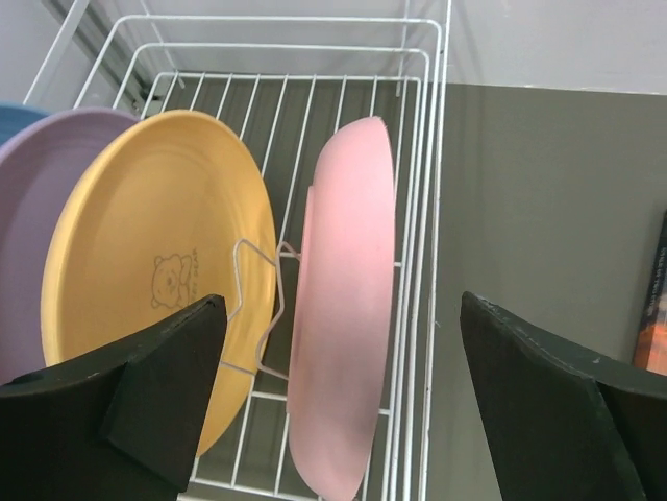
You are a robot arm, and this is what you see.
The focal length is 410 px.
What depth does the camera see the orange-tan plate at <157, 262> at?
231 mm
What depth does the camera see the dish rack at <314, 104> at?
412 mm
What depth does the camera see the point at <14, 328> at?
205 mm
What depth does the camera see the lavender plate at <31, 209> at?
207 mm
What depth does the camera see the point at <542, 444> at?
87 mm
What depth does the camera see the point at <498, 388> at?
111 mm
